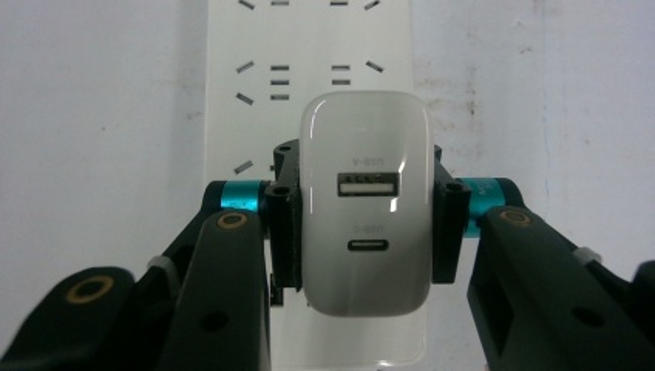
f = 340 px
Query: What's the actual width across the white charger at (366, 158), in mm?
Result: 34 mm
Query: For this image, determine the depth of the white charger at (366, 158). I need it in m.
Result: 0.09 m
